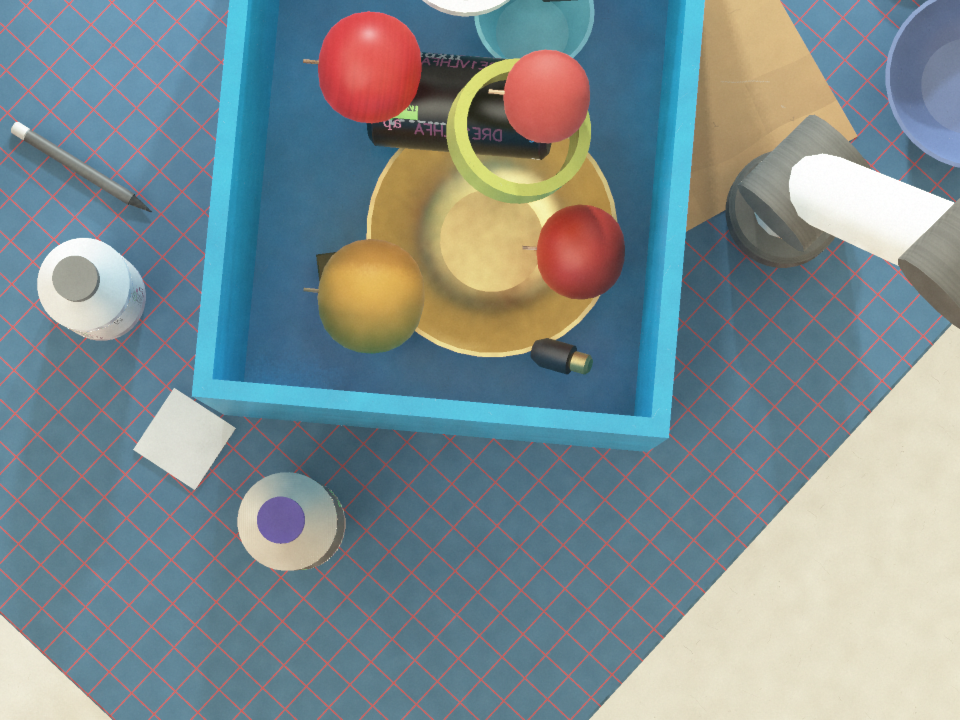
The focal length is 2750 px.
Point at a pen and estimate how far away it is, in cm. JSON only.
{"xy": [77, 166], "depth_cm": 194.5}
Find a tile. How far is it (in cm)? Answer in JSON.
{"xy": [184, 439], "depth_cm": 193.7}
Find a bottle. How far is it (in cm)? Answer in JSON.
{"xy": [291, 522], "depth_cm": 174.8}
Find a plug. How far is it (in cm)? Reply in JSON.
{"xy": [560, 357], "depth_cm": 186.4}
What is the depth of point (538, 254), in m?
1.86
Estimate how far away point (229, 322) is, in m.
1.80
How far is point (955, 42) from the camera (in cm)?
195.7
